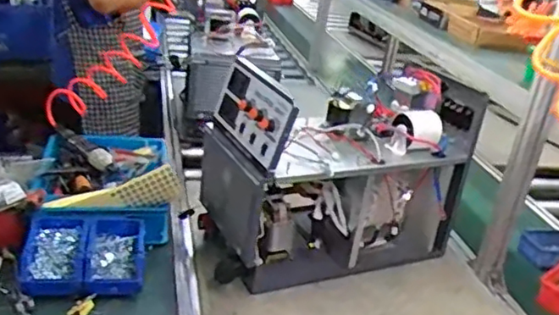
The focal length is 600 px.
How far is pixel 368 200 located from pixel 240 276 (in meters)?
0.288

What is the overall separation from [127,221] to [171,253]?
4.43 inches

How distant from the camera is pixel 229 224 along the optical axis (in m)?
1.137

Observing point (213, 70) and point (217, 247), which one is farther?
point (213, 70)

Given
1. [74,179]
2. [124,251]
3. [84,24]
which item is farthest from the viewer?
[84,24]

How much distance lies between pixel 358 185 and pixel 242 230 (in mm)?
265

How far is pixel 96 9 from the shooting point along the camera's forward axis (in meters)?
1.467

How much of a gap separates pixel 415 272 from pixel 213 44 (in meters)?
0.893

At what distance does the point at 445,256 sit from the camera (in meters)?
1.299

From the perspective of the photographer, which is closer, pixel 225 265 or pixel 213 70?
pixel 225 265

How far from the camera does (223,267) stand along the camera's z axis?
1.107 metres

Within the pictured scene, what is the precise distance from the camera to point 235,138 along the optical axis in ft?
3.663

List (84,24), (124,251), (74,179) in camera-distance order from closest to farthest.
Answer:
(124,251) < (74,179) < (84,24)

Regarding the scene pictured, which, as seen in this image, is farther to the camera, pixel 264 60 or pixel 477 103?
pixel 264 60

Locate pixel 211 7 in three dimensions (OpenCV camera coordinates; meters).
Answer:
(-0.211, -0.465, 1.846)

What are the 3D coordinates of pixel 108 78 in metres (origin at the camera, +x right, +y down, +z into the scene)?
(-0.472, -0.219, 1.647)

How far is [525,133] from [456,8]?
0.890 meters

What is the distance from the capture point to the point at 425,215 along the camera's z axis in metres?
1.248

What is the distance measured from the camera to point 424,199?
4.081ft

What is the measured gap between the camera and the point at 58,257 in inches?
41.47

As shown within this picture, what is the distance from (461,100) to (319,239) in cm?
42.1

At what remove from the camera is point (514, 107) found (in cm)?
118.6

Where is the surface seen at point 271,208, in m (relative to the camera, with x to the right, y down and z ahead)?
(-0.016, 0.099, 1.158)
